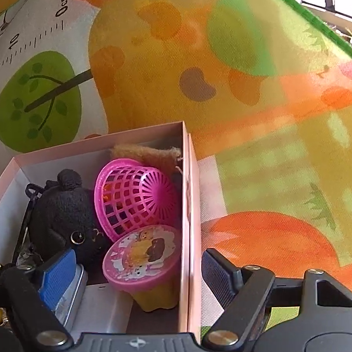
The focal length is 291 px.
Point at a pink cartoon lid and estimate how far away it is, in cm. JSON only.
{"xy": [142, 255], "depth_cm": 16.6}
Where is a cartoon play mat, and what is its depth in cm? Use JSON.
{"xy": [250, 77], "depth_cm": 27.5}
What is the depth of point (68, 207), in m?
0.210
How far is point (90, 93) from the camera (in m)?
0.320
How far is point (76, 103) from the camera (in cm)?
32.9
